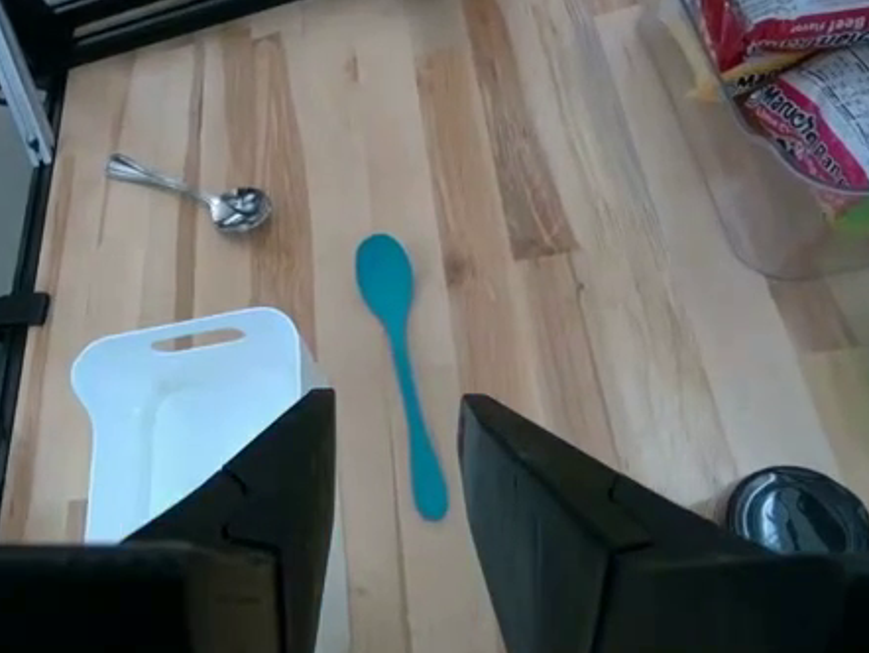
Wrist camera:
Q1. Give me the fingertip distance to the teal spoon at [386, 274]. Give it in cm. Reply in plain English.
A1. Measured from the fingertips, the teal spoon at [386, 274] is 30.7 centimetres away.

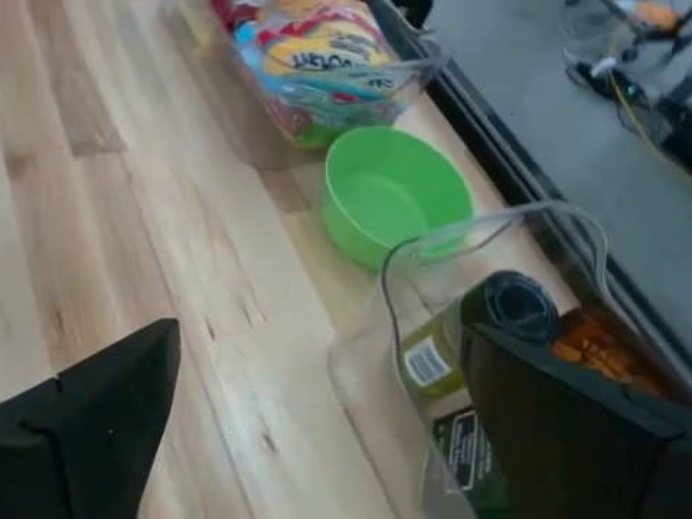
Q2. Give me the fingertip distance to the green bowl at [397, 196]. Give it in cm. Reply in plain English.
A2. Measured from the fingertips, the green bowl at [397, 196] is 31.6 centimetres away.

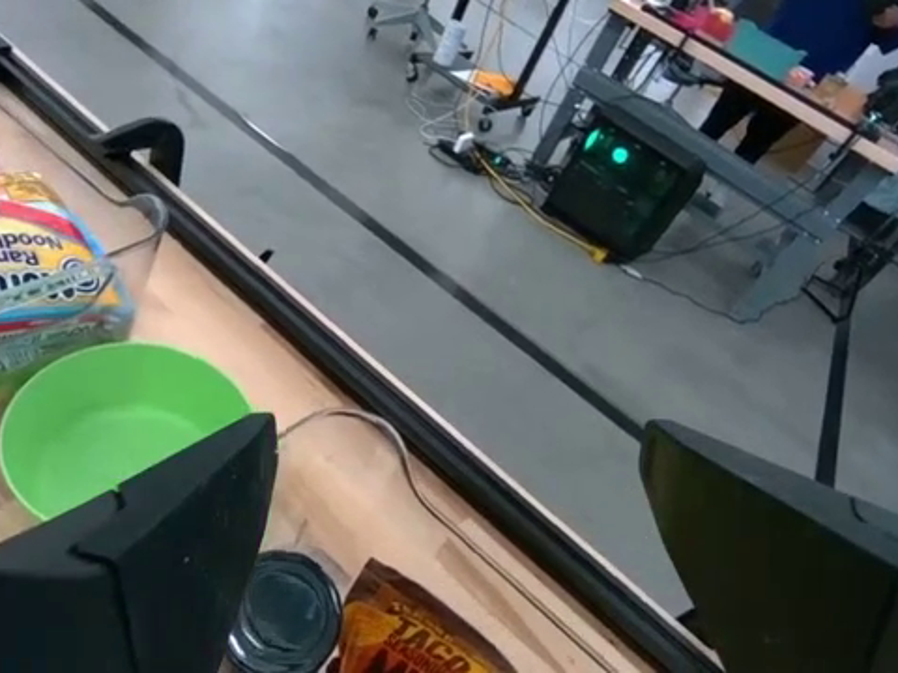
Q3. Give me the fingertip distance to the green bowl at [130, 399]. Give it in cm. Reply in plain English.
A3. Measured from the fingertips, the green bowl at [130, 399] is 30.0 centimetres away.

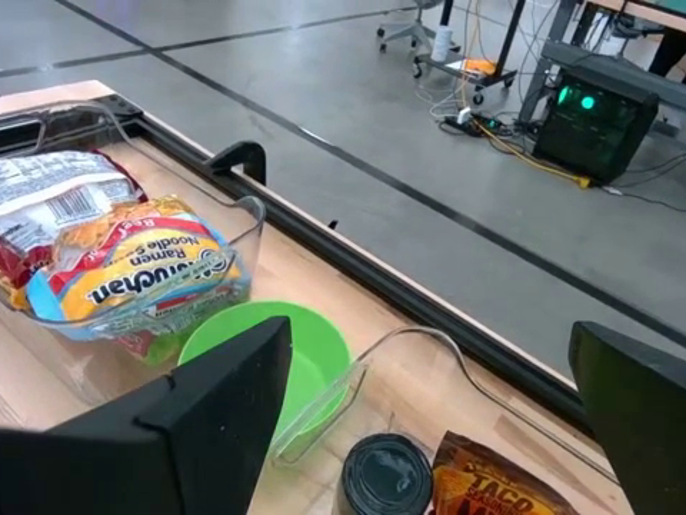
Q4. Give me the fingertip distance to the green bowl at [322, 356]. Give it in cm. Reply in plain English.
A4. Measured from the fingertips, the green bowl at [322, 356] is 28.1 centimetres away.

